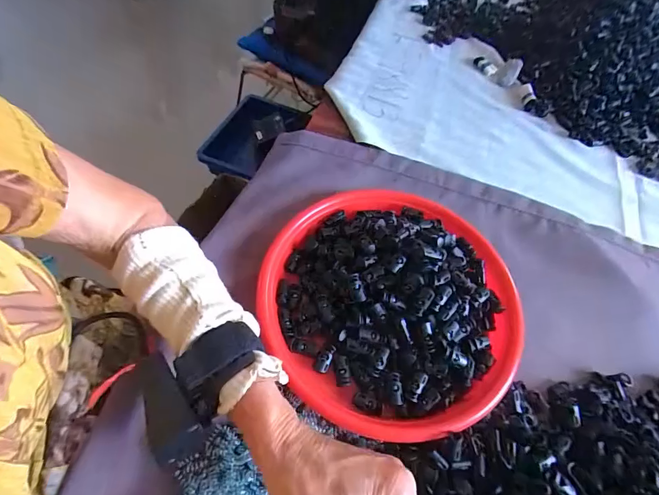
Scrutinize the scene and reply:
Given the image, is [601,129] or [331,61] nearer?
[601,129]

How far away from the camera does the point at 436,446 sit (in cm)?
30.2

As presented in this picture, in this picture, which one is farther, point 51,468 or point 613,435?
point 613,435

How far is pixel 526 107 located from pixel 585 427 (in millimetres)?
455

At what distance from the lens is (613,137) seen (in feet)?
1.80

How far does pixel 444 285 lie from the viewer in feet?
1.18

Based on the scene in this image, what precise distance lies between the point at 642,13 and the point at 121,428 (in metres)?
0.87

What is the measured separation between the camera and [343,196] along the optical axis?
0.43 m

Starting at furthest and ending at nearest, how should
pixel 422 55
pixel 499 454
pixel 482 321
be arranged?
1. pixel 422 55
2. pixel 482 321
3. pixel 499 454

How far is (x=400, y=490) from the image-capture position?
20.1 centimetres

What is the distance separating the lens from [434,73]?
0.61m

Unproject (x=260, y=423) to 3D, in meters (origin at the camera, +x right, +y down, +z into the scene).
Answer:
(-0.041, 0.104, 0.220)

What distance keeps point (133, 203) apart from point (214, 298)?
0.318 ft

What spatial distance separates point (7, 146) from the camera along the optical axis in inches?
7.73

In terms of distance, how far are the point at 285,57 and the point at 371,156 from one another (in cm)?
67.6

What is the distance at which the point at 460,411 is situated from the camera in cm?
32.0

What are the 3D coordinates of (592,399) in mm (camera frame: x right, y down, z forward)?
(241, 139, 342)

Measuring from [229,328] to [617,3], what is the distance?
79.3 centimetres

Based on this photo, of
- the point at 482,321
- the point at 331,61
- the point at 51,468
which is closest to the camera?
the point at 51,468

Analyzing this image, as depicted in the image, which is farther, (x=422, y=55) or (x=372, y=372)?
(x=422, y=55)

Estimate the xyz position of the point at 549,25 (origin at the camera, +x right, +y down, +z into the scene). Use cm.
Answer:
(37.8, -38.2, 64.1)

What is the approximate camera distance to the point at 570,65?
1.939 ft

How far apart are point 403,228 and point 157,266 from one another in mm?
240
